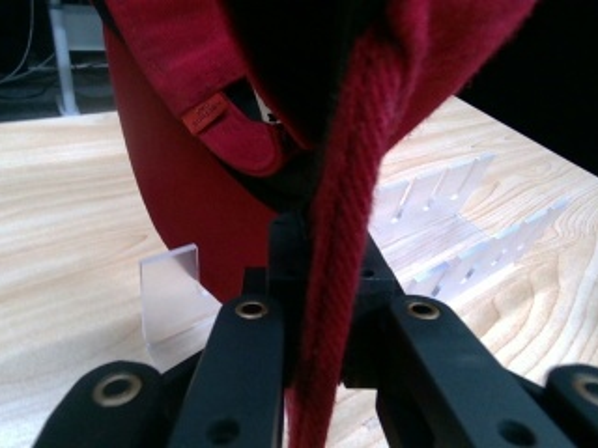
camera-nearest of point (150,376) and point (58,241)	Point (150,376)
Euclidean distance point (279,318) to point (425,232)	0.30 metres
camera range to point (425,232)	0.35 metres
point (509,327) depth	0.29 metres
more distant: point (279,318) or point (96,38)	Point (96,38)
lens-to-point (68,103) distance	1.45 metres
Euclidean point (68,103)–point (150,376)	1.69 metres
line length point (58,241) to point (96,38)	1.52 metres
